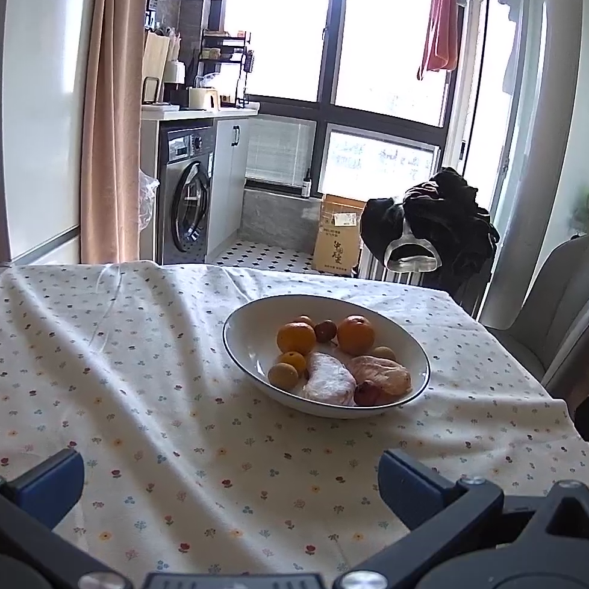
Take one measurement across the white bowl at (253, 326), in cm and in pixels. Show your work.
Real size: about 20.3 cm
Edges: (222, 329), (426, 384)
Size in the image = sqrt((426 - 222)^2 + (384 - 329)^2) = 211 px
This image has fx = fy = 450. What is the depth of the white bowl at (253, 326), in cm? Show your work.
Depth = focal length * real size / size in the image = 450 * 20.3 / 211 = 43.3 cm
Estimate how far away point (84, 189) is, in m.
1.219
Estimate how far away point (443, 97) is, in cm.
222.2
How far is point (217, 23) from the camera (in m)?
2.428
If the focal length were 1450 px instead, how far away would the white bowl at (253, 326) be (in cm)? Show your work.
Depth = focal length * real size / size in the image = 1450 * 20.3 / 211 = 139.5 cm
